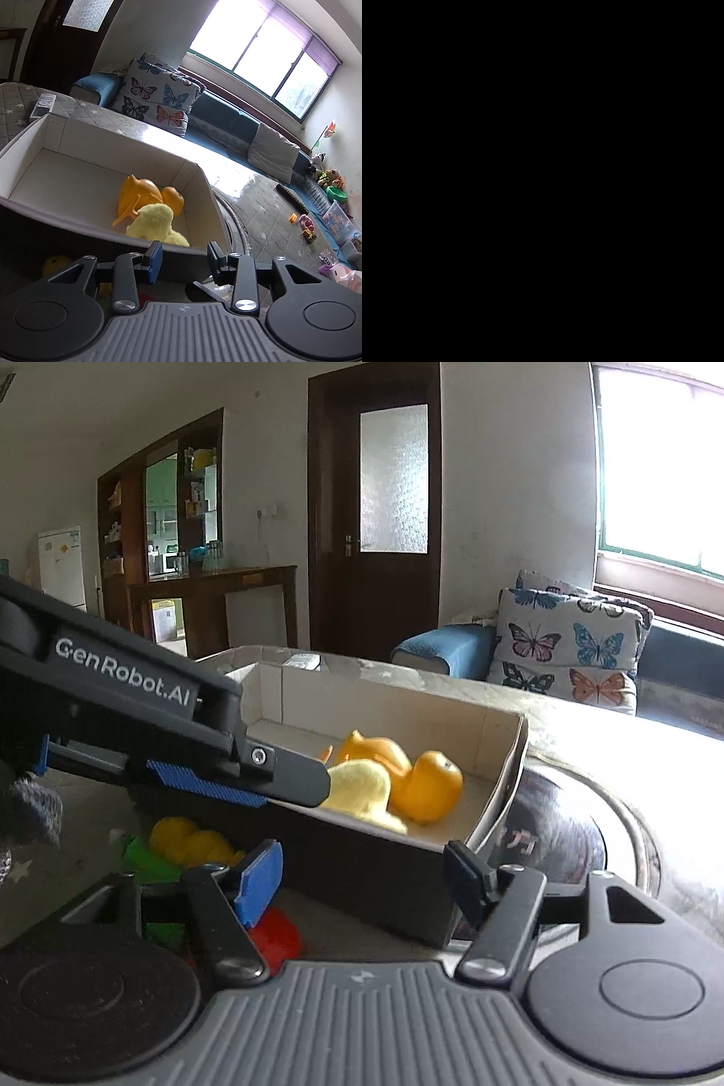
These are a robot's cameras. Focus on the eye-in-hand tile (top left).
distance from point x=278, y=56 to the orange plastic toy at pixel x=139, y=192 (metres) = 3.0
farther object (the orange fruit at pixel x=174, y=199 | the pale yellow plush at pixel x=156, y=219) = orange fruit
viewer distance to the remote at pixel x=43, y=107 (metres) = 0.4
sensor-to-orange plastic toy at pixel x=139, y=192 distance (metres) = 0.3
excess range of point x=297, y=44 relative to point x=85, y=46 (metres) = 0.5
nearest to cam (point x=63, y=73|point x=307, y=53) = point x=63, y=73
